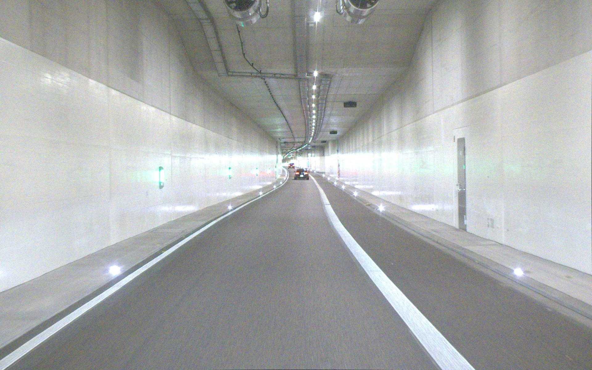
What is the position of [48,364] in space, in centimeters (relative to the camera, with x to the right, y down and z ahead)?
(-197, 146, 845)

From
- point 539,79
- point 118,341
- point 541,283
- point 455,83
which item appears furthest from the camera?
point 455,83

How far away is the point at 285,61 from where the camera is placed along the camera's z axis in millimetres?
36024

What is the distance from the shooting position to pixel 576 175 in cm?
1544

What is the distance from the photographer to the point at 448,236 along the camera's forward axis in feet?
73.7

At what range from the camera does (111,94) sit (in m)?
19.6

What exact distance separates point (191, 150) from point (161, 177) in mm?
6785

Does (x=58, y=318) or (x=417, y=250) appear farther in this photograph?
(x=417, y=250)

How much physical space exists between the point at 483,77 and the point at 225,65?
555 inches

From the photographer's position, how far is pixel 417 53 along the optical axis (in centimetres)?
3541

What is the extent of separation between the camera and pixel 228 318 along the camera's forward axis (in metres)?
10.9

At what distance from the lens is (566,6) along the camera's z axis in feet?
51.7

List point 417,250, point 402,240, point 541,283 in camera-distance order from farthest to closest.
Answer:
point 402,240
point 417,250
point 541,283

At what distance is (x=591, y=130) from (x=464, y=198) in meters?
12.0

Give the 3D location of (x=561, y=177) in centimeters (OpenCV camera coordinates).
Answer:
(417, -6, 1652)

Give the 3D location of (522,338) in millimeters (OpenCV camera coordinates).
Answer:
(2051, 1397, 9474)

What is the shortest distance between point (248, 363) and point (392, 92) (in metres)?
41.7

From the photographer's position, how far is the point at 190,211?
32.1m

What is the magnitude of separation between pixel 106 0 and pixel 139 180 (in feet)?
14.9

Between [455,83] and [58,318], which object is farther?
[455,83]

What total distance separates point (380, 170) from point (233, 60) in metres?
27.5

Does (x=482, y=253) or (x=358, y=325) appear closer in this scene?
(x=358, y=325)

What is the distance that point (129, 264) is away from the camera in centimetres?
1676
